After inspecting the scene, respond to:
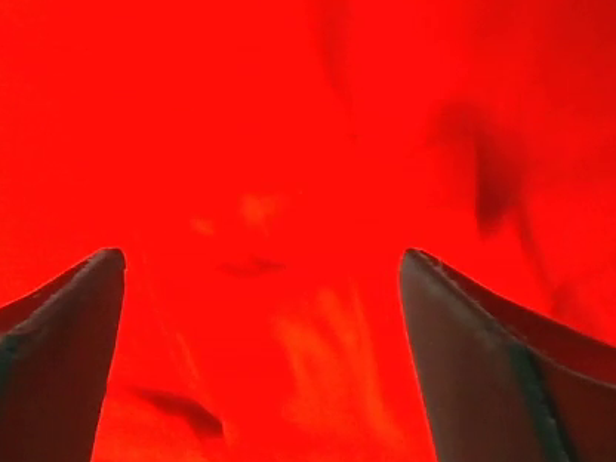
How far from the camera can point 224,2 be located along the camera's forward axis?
0.218 metres

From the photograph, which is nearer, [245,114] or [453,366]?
[453,366]

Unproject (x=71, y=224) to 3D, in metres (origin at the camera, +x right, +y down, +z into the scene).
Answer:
(-0.119, -0.003, 0.285)

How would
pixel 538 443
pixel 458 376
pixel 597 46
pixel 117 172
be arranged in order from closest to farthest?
pixel 538 443 → pixel 458 376 → pixel 597 46 → pixel 117 172

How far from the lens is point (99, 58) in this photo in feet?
0.792

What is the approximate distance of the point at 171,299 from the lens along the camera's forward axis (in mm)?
286

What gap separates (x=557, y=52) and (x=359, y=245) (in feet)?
0.340

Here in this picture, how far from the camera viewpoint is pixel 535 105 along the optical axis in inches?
8.13

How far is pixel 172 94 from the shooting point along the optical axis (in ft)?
0.787

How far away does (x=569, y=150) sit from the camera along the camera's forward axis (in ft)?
0.689

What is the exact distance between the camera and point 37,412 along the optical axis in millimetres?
94

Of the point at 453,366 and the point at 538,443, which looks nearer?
the point at 538,443

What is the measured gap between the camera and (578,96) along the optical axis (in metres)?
0.202

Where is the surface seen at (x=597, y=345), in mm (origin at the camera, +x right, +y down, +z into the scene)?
(43, 17, 91)

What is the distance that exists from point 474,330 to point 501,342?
0.011m

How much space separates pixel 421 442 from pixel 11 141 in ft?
0.802

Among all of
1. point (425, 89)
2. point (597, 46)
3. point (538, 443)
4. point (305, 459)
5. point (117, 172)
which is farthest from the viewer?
point (305, 459)

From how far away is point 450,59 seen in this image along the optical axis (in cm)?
20.7

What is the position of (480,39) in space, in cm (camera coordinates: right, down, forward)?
(6.0, -6.7, 20.2)

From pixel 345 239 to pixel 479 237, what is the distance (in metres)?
0.053

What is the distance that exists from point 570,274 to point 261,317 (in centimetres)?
13.2

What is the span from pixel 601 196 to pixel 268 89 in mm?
129

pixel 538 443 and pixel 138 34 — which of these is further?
pixel 138 34
